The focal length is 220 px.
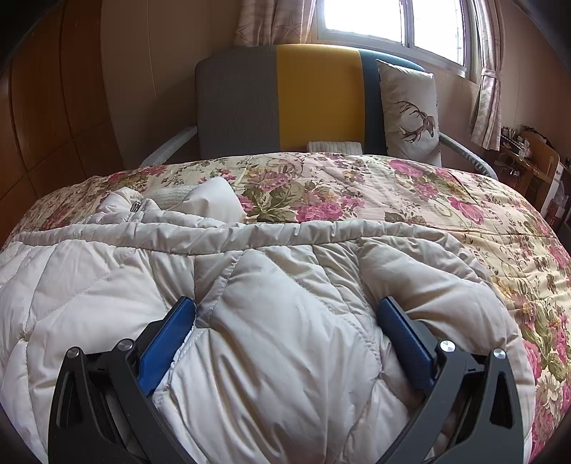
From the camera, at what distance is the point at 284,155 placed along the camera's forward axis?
1.217 feet

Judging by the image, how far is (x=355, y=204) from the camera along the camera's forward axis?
0.261 m

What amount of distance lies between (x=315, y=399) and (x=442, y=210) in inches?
11.61

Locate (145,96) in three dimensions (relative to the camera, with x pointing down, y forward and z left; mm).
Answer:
(-902, 973, 903)

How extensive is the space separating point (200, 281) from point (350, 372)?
0.090 meters

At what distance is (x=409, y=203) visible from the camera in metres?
0.267

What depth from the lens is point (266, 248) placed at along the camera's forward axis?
12.9 centimetres

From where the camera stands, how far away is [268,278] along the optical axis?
10.8 centimetres

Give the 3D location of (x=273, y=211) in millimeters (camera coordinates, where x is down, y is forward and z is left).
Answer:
(-29, 251, 14)

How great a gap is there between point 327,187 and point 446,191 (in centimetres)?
21.0

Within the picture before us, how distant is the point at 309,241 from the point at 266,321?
6.1 centimetres

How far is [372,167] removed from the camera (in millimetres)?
329

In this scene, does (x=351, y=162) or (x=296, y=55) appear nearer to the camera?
(x=351, y=162)

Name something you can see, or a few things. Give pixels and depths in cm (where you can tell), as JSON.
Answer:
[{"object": "deer-print cushion", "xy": [407, 114], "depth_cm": 70.5}, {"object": "cluttered wooden shelf", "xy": [528, 161]}, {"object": "floral bedspread", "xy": [357, 186], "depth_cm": 28.8}]

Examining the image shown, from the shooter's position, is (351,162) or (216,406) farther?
(351,162)

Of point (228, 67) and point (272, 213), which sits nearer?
point (272, 213)

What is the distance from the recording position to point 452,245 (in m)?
0.129

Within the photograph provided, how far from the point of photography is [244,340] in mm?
83
